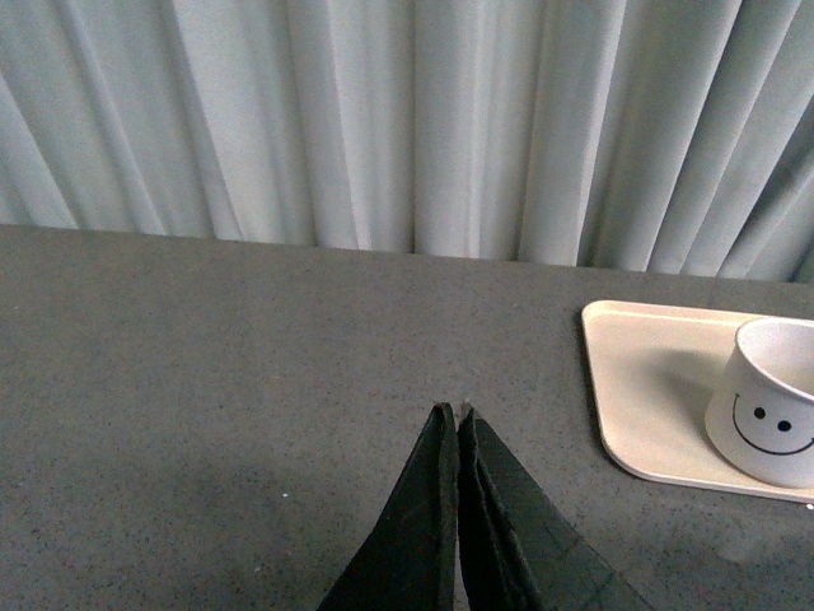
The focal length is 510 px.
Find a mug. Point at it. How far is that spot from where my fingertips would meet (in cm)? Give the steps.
Where the fingertips would meet: at (451, 420), depth ~ 10.2 cm
Mug: at (758, 419), depth ~ 32.9 cm
Ahead = object depth - fingertip depth = 32.9 - 10.2 = 22.7 cm
Right of the fingertips ~ 22.1 cm
Down from the fingertips ~ 4.8 cm
Total distance = sqrt(ahead**2 + right**2 + down**2) = sqrt(22.7**2 + 22.1**2 + 4.8**2) = 32.0 cm
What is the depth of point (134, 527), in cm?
32.0
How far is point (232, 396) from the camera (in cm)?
42.5
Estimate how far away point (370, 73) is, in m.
0.537
